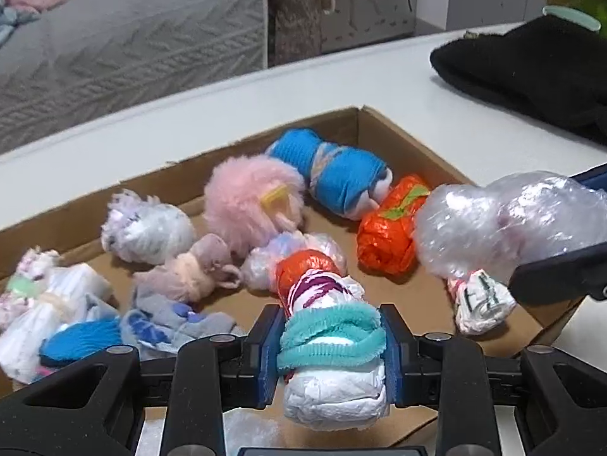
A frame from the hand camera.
How about the pink fluffy ball, does it exceed 0.044 metres across? Yes.
How far into the scene is the pink fluffy ball, counting from the camera? Tell me briefly. The camera is 0.274 metres from the pink fluffy ball.
which one closer to camera, the black cloth seen at (550, 69) or the shallow cardboard box? Tell me briefly. The shallow cardboard box is nearer.
